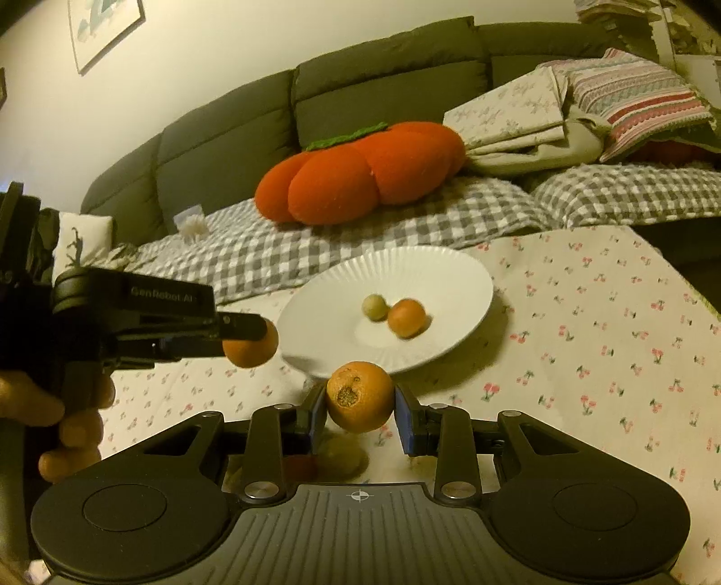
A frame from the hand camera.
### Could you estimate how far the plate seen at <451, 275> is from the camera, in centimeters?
Close to 33.8 centimeters.

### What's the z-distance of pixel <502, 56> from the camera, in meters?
It's 0.684 meters away.

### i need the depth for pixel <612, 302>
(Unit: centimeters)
Its depth is about 26.1 centimeters.

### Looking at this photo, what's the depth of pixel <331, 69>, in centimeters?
It's about 81.7 centimeters away.

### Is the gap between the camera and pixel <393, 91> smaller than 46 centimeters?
No

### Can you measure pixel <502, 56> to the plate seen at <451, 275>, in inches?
Around 32.5 inches, point to point.

